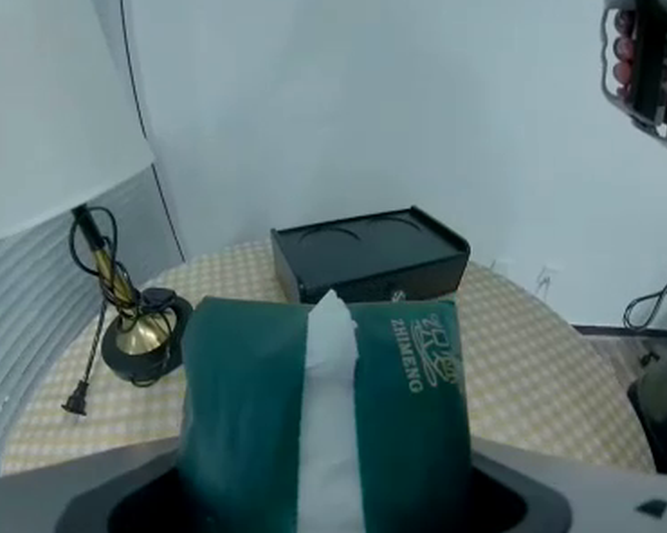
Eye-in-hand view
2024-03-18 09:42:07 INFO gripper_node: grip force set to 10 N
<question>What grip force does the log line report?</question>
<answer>10 N</answer>
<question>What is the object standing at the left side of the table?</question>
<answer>A lamp with a white shade</answer>
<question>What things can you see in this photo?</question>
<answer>A green packet, a black box, a lamp with its cord and plug, a round table with a cloth, and parts of a gripper.</answer>
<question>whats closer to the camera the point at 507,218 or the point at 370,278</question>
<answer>Looks like the point at 370,278.</answer>
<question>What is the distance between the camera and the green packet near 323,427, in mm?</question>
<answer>68 millimeters from the camera.</answer>
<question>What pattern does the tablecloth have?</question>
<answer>Yellow and white checks</answer>
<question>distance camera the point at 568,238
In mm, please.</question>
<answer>Around 1060 millimeters.</answer>
